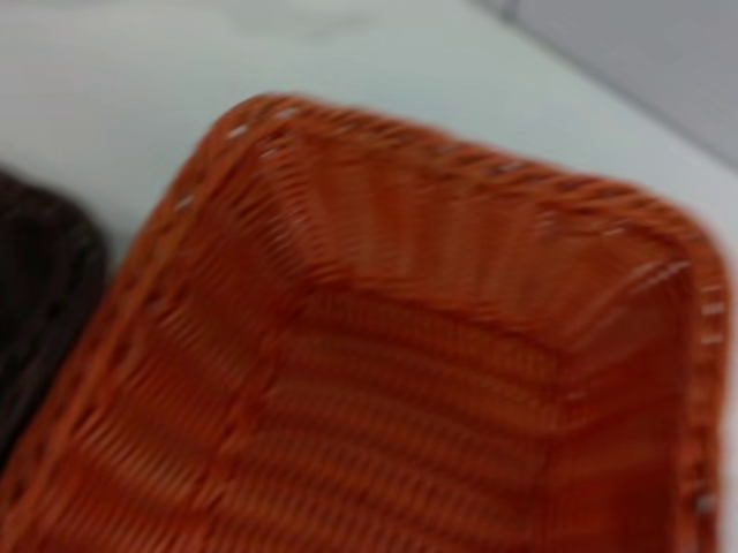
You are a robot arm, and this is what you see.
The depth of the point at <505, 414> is 29.8cm.
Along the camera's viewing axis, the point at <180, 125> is 37.2cm out.
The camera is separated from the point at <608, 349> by 28.6cm.
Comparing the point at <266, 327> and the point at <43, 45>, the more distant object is the point at <43, 45>.
